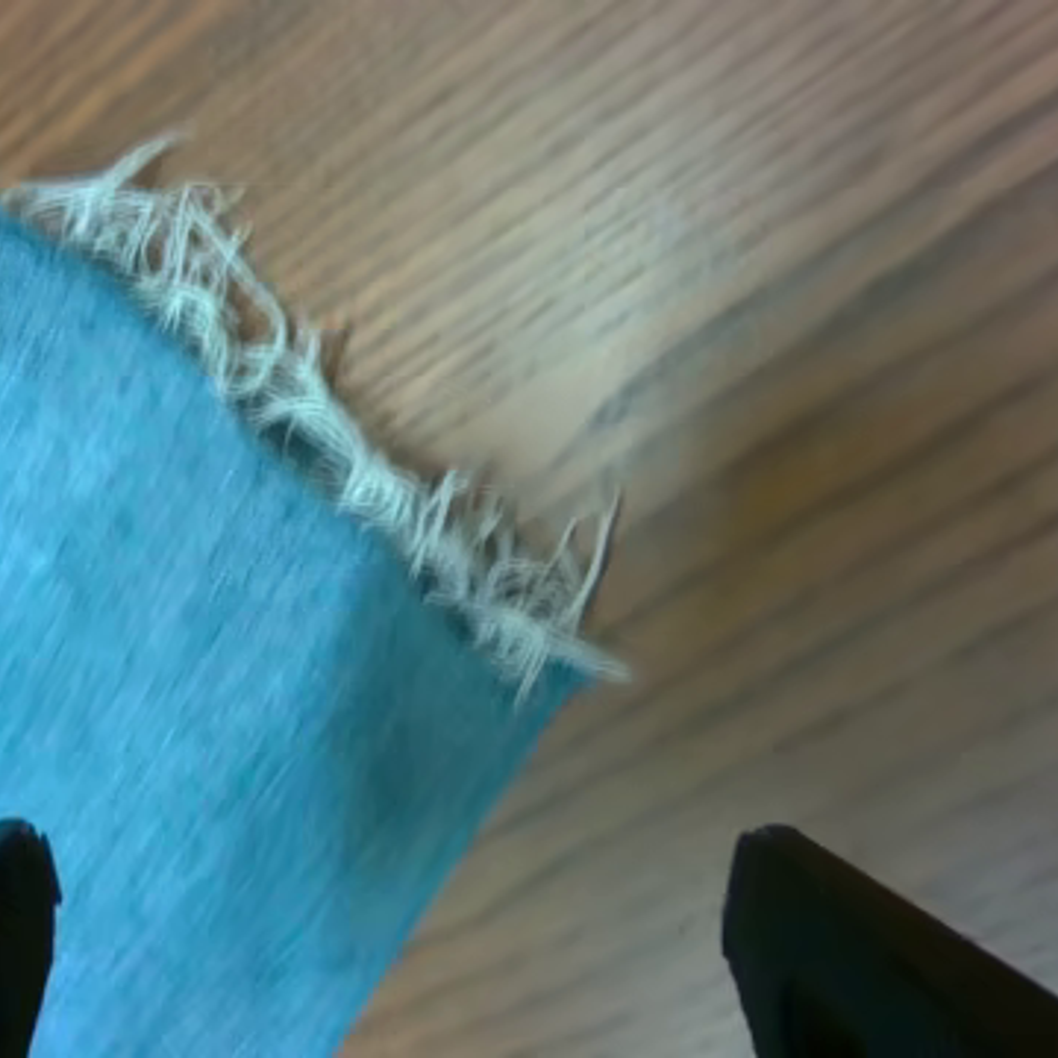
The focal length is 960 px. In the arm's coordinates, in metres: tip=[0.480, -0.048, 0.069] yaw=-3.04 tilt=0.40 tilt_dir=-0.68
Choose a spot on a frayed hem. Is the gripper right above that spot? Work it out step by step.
Frayed hem: pixel (310, 412)
Going straight down, the gripper lands at: (515, 663)
Gap right in the image ~ -0.039 m
Gap up in the image ~ 0.042 m
Image right, in the arm's axes = (cos(yaw), sin(yaw)) = (cos(-3.04), sin(-3.04)) = (-0.995, -0.101)
Image up, in the arm's axes = (-sin(yaw), cos(yaw)) = (0.101, -0.995)
Move = gap right * image right + gap up * image up = -0.039 * (-0.995, -0.101) + 0.042 * (0.101, -0.995) = (0.043, -0.038) m
Goal = tip + move = (0.480, -0.048) + (0.043, -0.038) = (0.523, -0.086) m
Distance to move = sqrt(0.043**2 + (-0.038)**2) = 0.057 m
Lined up (within 0.02 m)? 0.057 >= 0.02, so no
